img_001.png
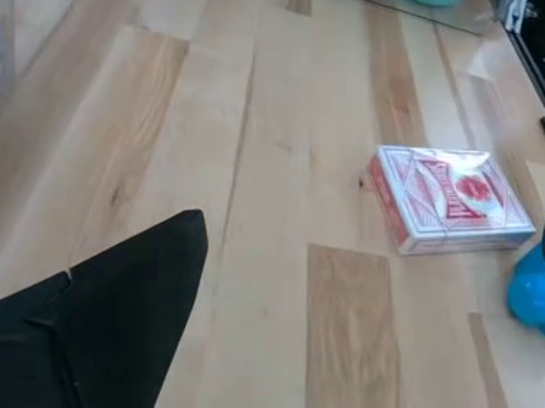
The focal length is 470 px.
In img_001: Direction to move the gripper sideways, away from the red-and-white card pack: left.
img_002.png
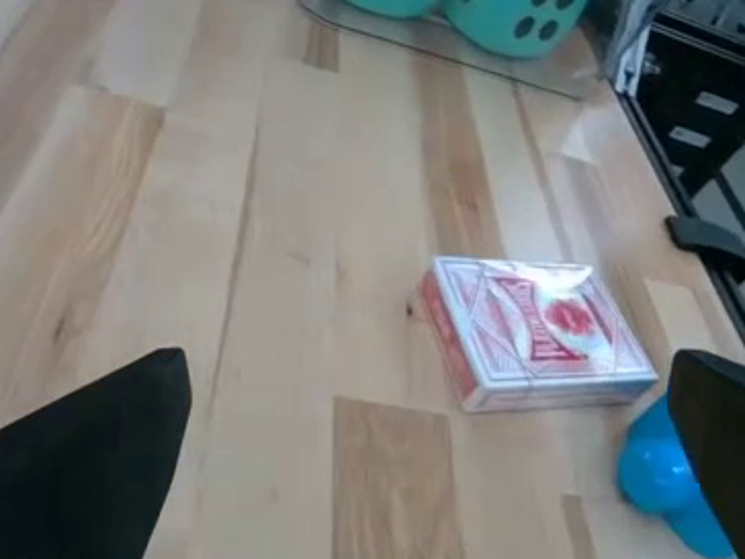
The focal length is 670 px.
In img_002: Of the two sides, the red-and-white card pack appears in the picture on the right.
